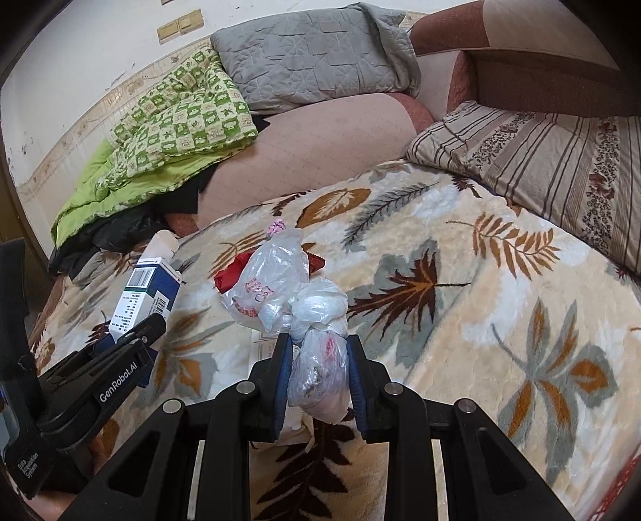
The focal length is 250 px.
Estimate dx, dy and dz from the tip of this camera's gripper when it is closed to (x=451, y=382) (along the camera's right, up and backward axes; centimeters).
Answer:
(9.8, -4.0, -1.9)

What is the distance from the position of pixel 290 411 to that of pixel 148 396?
187 millimetres

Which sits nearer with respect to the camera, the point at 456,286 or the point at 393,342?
the point at 393,342

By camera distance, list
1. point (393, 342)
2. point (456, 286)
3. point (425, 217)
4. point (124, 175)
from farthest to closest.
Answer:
point (124, 175) > point (425, 217) > point (456, 286) > point (393, 342)

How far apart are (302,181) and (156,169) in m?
0.367

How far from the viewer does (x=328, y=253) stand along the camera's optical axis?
31.7cm

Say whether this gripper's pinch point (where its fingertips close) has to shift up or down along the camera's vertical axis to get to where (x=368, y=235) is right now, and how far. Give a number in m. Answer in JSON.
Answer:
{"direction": "up", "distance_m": 0.093}

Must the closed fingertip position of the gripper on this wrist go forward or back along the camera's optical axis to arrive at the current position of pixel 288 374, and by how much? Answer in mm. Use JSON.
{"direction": "back", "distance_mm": 33}

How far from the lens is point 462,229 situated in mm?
275

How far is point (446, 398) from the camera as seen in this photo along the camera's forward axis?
14.1 centimetres

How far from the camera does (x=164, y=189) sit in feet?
1.614

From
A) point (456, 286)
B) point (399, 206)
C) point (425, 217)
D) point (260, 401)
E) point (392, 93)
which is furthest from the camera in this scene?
point (392, 93)

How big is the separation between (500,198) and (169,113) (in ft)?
2.508

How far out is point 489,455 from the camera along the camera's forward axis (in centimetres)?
4.3

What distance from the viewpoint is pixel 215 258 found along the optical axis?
38.0 centimetres

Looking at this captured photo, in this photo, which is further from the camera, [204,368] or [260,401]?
[204,368]

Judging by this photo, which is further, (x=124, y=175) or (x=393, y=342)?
(x=124, y=175)

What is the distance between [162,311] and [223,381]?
0.275ft

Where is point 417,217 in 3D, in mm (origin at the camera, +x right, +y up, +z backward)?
(144, 85, -323)

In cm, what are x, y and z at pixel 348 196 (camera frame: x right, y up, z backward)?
(6.1, 15.5, -45.1)

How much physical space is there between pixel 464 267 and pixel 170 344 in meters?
0.344

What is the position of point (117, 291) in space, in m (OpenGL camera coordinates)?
(-0.411, -0.029, -0.386)

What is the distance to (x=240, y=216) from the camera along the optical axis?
1.646 feet

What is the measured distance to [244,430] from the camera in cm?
6.1

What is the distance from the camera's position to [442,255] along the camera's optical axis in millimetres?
256

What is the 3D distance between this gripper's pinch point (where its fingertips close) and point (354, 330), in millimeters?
95

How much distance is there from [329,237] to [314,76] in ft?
1.755
